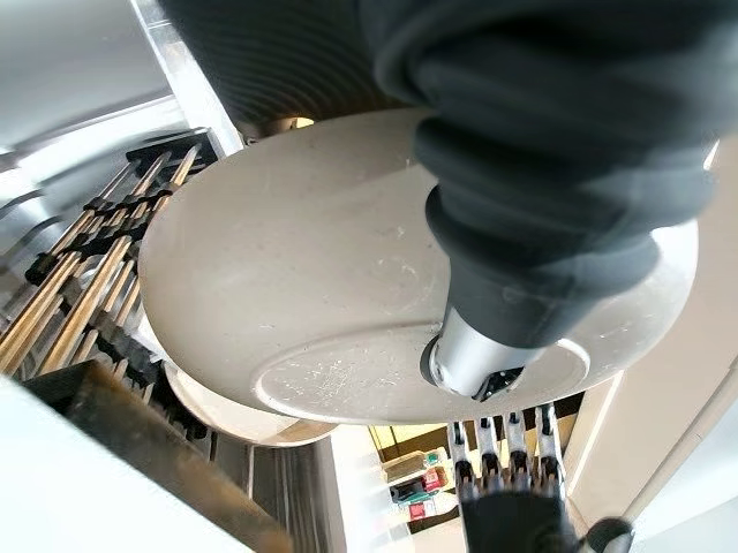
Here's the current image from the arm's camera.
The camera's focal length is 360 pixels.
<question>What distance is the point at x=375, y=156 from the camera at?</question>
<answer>About 79 millimetres.</answer>
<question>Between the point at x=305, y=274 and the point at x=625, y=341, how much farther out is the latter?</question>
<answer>About 41 millimetres.</answer>
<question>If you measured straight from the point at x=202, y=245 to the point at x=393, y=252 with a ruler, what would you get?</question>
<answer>About 51 millimetres.</answer>
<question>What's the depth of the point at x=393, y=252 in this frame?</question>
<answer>About 91 millimetres.</answer>
